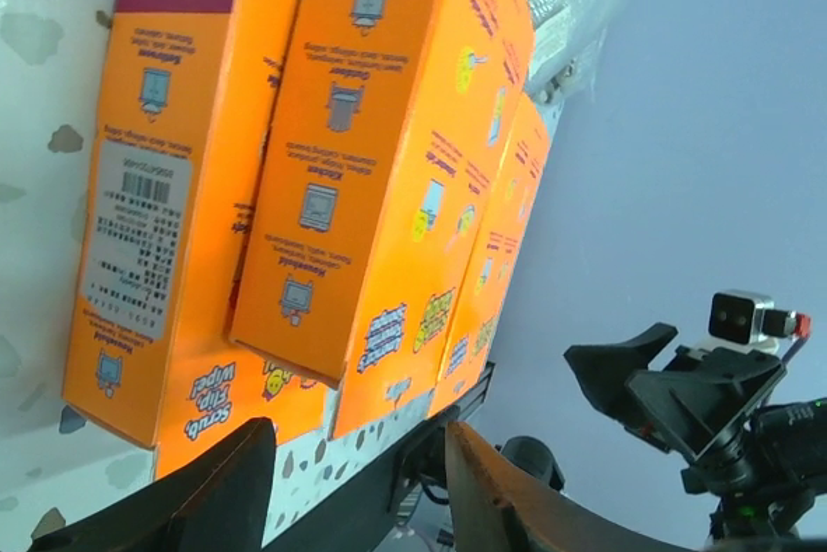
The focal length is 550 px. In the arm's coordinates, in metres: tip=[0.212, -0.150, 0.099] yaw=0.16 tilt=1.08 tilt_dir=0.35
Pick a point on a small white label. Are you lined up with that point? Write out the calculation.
Small white label: at (142, 184)
Where the gripper would land if lowered vertically: (208, 363)
Gap right in the picture: about 0.008 m (measured parallel to the ground, though from here the point appears left of the landing spot)
Gap up in the picture: about 0.050 m
Picture right, in the arm's axes = (cos(yaw), sin(yaw)) = (cos(0.16), sin(0.16)) = (0.987, 0.159)
Picture up, in the arm's axes = (-sin(yaw), cos(yaw)) = (-0.159, 0.987)
Move = gap right * picture right + gap up * picture up = 0.008 * (0.987, 0.159) + 0.050 * (-0.159, 0.987) = (0.000, 0.051) m
Target = tip + move = (0.212, -0.150) + (0.000, 0.051) = (0.212, -0.099) m
Length of the move = sqrt(0.000^2 + 0.051^2) = 0.051 m
Lined up (within 0.02 m)? 0.051 >= 0.02, so no
